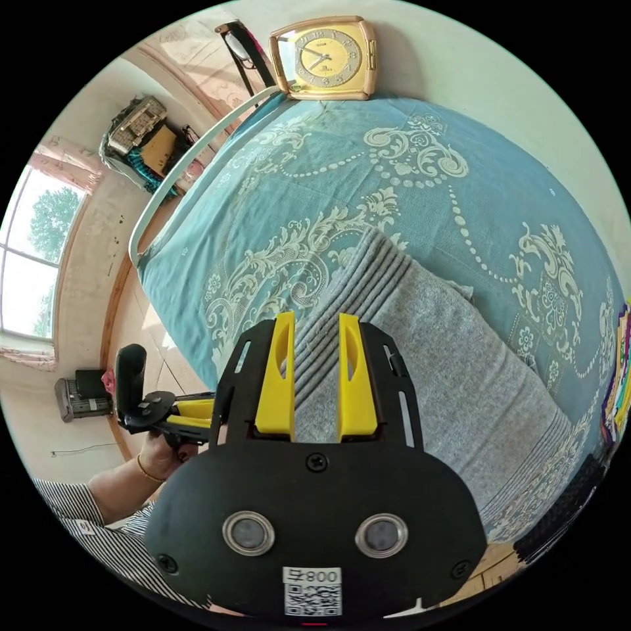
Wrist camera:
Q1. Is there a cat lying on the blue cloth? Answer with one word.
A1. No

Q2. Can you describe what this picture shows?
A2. A fisheye view from a black gripper with yellow fingers shows a folded gray knitted item on a blue patterned cloth, with a gold clock at the far end and a person in a striped top holding another gripper beside it.

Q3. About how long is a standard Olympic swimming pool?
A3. 50 meters

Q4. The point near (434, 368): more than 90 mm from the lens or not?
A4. yes

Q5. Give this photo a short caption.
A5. Gripper over folded gray fabric

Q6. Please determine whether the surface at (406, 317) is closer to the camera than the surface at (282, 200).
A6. yes

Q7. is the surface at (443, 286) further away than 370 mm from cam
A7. no

